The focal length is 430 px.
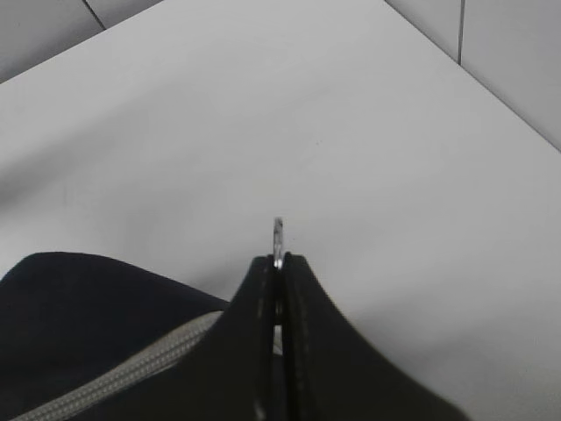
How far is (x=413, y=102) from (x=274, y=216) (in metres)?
0.179

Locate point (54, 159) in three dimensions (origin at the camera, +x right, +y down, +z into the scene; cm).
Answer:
(-28.9, -4.4, 55.0)

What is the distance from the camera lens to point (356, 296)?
1.080 ft

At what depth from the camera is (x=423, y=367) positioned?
11.31 inches

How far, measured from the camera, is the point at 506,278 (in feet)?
0.999

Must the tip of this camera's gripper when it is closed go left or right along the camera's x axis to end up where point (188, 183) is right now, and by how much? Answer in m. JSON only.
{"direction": "left", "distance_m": 0.098}

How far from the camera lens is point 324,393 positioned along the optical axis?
0.061 m

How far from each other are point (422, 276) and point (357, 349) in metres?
0.267

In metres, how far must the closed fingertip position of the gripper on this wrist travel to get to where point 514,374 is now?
0.226

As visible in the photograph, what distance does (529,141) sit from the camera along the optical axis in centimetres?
36.3

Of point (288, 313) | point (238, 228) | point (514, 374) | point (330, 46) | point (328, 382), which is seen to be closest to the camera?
point (328, 382)

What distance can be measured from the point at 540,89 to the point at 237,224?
11.04 inches

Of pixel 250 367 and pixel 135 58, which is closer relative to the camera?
pixel 250 367

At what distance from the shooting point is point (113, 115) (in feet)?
1.865

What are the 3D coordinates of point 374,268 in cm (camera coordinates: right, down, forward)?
(7.2, 5.8, 33.7)

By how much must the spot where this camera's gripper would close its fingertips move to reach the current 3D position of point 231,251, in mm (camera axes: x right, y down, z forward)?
(-45, 26, 266)

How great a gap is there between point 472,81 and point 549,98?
0.284 feet

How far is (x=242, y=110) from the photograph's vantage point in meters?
0.498

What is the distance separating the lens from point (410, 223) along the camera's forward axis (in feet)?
1.153

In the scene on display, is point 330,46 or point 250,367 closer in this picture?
point 250,367

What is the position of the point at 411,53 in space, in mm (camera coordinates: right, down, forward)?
(139, -152, 468)

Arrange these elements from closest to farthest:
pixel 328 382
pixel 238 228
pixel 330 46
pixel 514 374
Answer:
1. pixel 328 382
2. pixel 514 374
3. pixel 238 228
4. pixel 330 46

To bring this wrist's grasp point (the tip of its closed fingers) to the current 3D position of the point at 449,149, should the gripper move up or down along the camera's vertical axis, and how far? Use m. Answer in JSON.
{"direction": "up", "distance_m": 0.065}

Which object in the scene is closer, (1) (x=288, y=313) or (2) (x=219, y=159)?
(1) (x=288, y=313)

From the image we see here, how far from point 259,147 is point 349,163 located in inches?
4.03

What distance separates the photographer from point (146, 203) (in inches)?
17.95

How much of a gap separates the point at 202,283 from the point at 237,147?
0.156 metres
